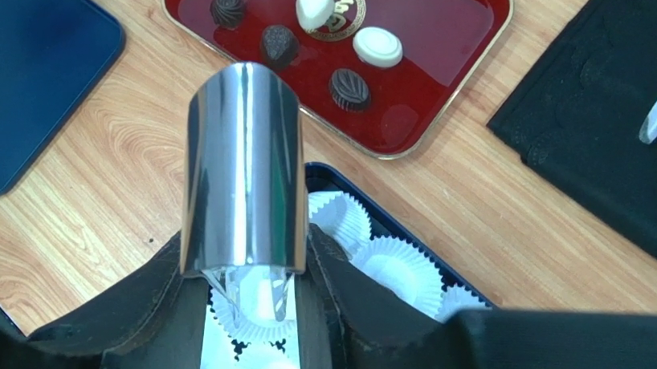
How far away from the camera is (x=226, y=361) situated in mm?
347

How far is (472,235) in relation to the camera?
392mm

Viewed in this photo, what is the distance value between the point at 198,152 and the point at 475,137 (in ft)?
1.043

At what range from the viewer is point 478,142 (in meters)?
0.404

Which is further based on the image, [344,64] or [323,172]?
[344,64]

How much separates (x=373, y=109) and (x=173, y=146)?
0.159m

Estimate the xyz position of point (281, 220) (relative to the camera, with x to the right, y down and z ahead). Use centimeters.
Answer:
(-1.0, 0.8, 11.2)

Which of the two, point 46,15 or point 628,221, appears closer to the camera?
point 628,221

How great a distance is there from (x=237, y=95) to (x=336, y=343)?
0.231 feet

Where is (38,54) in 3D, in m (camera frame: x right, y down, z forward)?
(-0.250, -0.112, 0.412)

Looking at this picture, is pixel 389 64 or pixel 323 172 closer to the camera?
pixel 323 172

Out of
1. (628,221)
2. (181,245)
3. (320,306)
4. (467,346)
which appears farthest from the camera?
(628,221)

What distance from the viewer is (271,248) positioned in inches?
4.24

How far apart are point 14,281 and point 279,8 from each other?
307mm

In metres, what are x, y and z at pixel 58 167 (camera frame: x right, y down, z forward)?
(-0.221, -0.014, 0.396)

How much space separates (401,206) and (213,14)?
8.44 inches

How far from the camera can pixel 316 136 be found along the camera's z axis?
15.88 inches

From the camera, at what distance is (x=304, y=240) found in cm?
11.7

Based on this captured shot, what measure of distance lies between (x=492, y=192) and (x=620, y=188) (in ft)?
0.268

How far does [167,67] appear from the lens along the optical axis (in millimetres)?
412

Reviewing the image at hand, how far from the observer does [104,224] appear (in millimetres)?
389

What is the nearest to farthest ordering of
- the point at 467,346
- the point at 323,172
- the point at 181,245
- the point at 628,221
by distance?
the point at 467,346
the point at 181,245
the point at 323,172
the point at 628,221

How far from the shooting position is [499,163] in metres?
0.401
